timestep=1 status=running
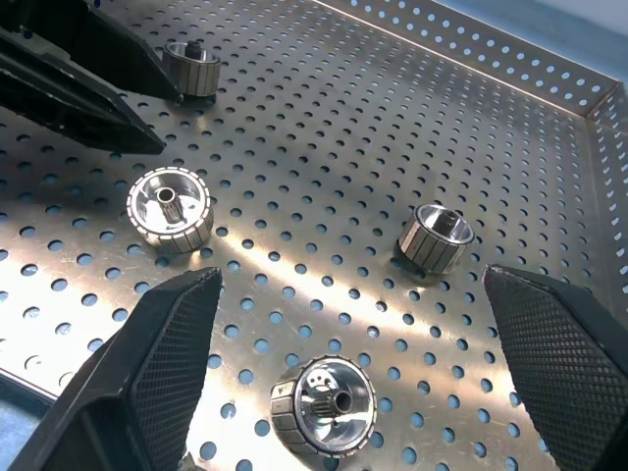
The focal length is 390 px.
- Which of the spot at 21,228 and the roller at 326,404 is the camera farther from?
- The spot at 21,228.
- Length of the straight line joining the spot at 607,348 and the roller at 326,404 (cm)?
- Roughly 9.9 cm in a straight line.
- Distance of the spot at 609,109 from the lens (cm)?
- Maybe 36.2 cm.
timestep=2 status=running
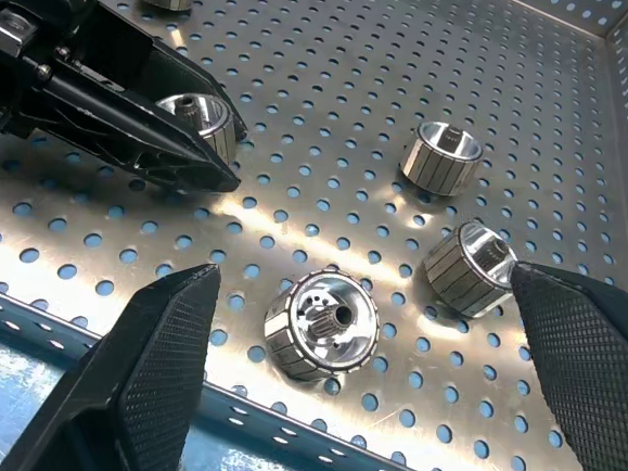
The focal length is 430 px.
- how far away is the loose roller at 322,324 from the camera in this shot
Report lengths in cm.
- Close to 14.2 cm.
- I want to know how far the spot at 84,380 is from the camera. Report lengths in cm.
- Somewhere near 6.1 cm.
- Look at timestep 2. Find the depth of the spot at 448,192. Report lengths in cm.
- Roughly 21.1 cm from the viewpoint.
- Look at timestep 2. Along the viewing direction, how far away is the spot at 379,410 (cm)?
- About 15.4 cm.
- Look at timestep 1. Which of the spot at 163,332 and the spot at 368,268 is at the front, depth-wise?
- the spot at 163,332
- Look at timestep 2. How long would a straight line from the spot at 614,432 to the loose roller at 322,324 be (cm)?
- Estimated: 8.7 cm.
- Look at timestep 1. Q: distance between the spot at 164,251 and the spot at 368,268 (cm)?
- It's about 10.7 cm.
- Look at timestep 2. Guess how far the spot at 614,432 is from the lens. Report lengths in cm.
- It's roughly 6.7 cm from the lens.
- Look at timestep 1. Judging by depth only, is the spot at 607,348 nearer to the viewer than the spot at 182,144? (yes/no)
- Yes
